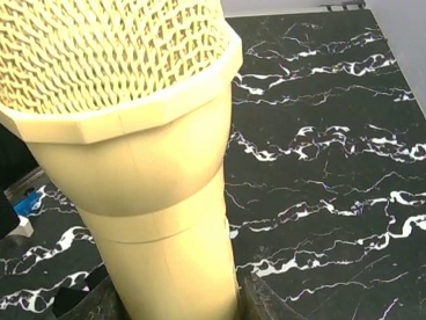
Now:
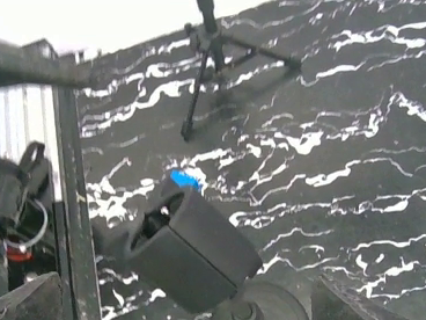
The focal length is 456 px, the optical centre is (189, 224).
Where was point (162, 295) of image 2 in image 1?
out of view
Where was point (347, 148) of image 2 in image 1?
hidden
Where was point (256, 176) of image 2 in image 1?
hidden
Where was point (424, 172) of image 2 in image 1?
[254, 206]
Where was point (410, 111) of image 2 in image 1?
[247, 150]
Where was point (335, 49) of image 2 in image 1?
hidden
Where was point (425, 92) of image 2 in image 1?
[260, 135]
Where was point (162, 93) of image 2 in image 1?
hidden
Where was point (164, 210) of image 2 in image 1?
moved
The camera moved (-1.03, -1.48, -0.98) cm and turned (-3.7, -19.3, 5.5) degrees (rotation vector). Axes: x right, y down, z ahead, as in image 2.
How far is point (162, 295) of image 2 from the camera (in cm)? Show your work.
Same point in image 1: out of view, so can't triangulate
Depth ≈ 53.6 cm
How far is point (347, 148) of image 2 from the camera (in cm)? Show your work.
Same point in image 1: hidden, so can't triangulate
Depth ≈ 54.6 cm
